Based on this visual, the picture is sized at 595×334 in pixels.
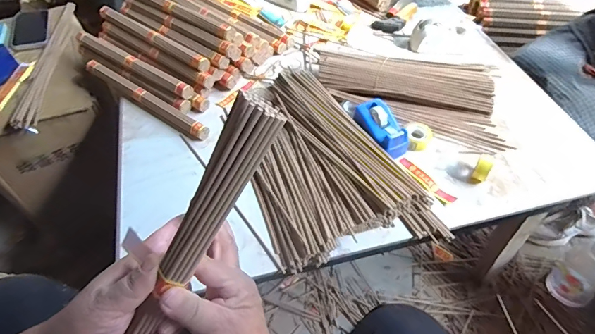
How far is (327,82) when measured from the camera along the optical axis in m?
0.72

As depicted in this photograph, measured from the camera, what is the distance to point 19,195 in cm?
90.8

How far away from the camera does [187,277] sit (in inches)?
11.13

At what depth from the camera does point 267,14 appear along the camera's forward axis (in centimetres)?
92.7

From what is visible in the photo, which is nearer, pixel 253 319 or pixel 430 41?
pixel 253 319

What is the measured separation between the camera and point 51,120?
2.613ft

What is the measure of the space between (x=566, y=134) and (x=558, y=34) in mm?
290

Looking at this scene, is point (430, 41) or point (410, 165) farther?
point (430, 41)

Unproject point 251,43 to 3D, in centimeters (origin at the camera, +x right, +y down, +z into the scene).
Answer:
(-9.0, -24.1, 76.9)

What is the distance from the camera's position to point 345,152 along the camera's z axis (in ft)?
2.04

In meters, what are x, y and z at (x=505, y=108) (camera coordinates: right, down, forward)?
(0.377, -0.107, 0.716)

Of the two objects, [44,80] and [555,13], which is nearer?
[44,80]

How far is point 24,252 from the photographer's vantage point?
103.6cm

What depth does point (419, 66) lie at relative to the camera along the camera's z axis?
28.25 inches

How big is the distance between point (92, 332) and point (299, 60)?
0.66 m

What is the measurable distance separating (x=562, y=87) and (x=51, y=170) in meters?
1.08

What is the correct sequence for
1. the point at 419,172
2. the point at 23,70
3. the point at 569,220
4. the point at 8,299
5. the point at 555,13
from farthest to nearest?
the point at 555,13 → the point at 569,220 → the point at 23,70 → the point at 419,172 → the point at 8,299

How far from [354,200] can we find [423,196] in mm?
103

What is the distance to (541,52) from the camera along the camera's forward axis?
0.84m

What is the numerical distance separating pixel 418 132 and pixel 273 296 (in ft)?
1.75

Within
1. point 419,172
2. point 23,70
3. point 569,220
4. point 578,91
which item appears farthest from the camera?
point 569,220

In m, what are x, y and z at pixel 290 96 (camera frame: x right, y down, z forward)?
(-0.013, -0.123, 0.692)

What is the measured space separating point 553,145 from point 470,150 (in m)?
0.15
